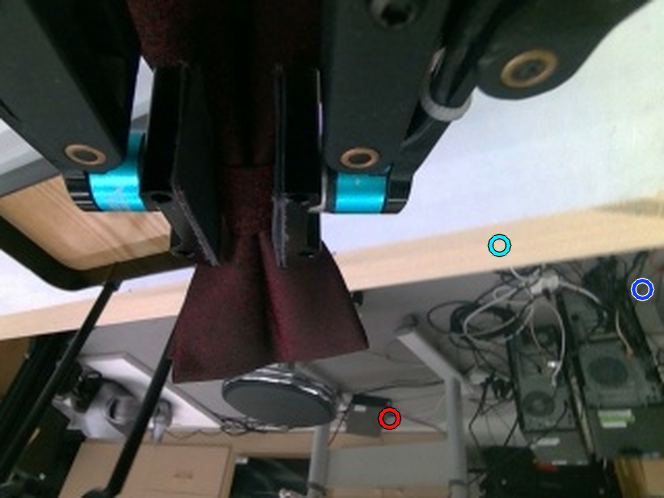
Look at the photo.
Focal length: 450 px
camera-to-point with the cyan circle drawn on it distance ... 1 foot
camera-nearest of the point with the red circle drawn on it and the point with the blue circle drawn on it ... The point with the blue circle drawn on it
